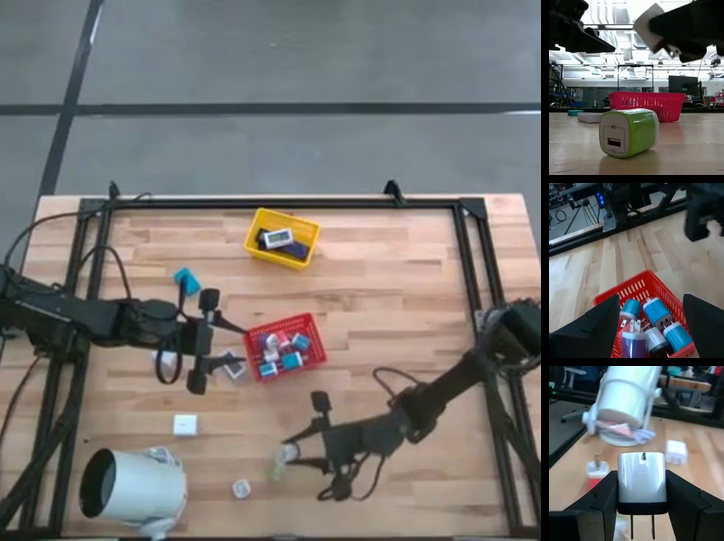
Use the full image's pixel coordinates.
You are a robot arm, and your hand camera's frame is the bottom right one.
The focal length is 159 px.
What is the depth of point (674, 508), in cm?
8.2
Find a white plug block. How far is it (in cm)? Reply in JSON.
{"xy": [641, 480], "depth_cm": 8.9}
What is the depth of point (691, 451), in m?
0.354
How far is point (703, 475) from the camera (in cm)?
28.5
